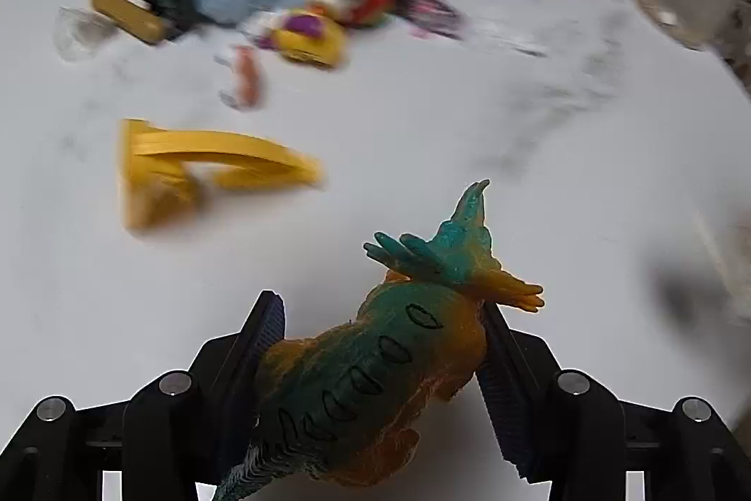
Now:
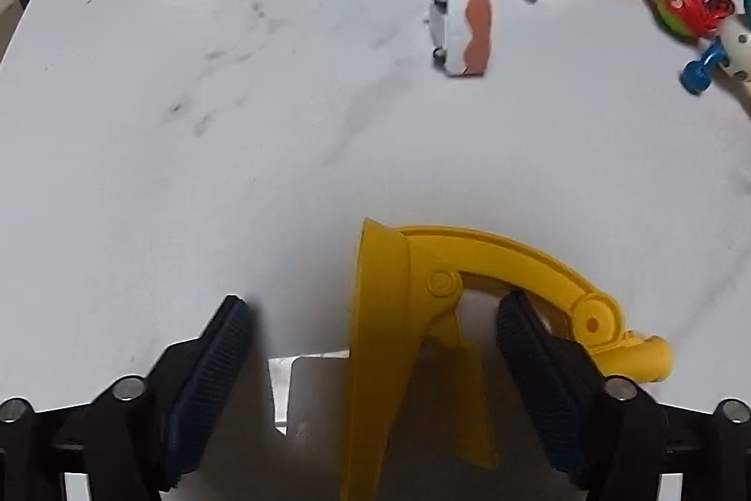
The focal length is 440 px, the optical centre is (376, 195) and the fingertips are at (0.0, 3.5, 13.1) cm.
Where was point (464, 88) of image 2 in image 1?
[255, 115]
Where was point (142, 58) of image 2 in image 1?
[47, 108]
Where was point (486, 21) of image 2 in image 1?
[253, 72]
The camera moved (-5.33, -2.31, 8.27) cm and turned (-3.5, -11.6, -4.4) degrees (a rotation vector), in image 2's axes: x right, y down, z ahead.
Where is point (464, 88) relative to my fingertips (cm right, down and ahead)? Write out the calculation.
Same point in image 1: (255, 115)
Lens distortion: too large to triangulate
Depth ≈ 15.8 cm
Right of the camera ≈ 3.3 cm
Down from the camera ≈ -4.0 cm
Offset = (right, down, depth) - fingertips = (3.3, -4.0, 15.8) - (0.0, 3.5, 13.1) = (3.3, -7.5, 2.7) cm
Would the fingertips close on that exact spot? no
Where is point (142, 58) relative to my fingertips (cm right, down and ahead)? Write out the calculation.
Same point in image 1: (47, 108)
Lens distortion: too large to triangulate
Depth ≈ 16.3 cm
Right of the camera ≈ -10.0 cm
Down from the camera ≈ -5.8 cm
Offset = (right, down, depth) - fingertips = (-10.0, -5.8, 16.3) - (0.0, 3.5, 13.1) = (-10.0, -9.3, 3.2) cm
Would the fingertips close on that exact spot? no
